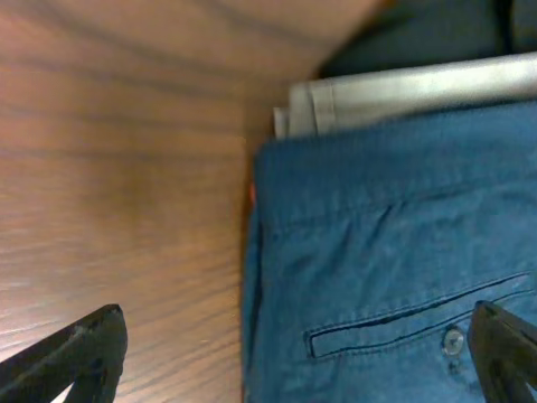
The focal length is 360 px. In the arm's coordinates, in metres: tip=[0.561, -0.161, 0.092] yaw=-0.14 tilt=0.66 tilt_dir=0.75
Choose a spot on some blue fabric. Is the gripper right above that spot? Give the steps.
Blue fabric: at (435, 212)
Where the gripper would land: (209, 281)
Offset right in the picture ~ 0.107 m
Offset up in the picture ~ 0.035 m
Picture right, in the arm's axes = (cos(yaw), sin(yaw)) = (cos(-0.14), sin(-0.14)) = (0.990, -0.140)
Picture up, in the arm's axes = (-sin(yaw), cos(yaw)) = (0.140, 0.990)
Move = offset right * picture right + offset up * picture up = 0.107 * (0.990, -0.140) + 0.035 * (0.140, 0.990) = (0.111, 0.020) m
New position = tip + move = (0.561, -0.161) + (0.111, 0.020) = (0.672, -0.141) m
Distance to move = sqrt(0.111**2 + 0.020**2) = 0.113 m
Lined up (within 0.02 m)? 0.113 >= 0.02, so no
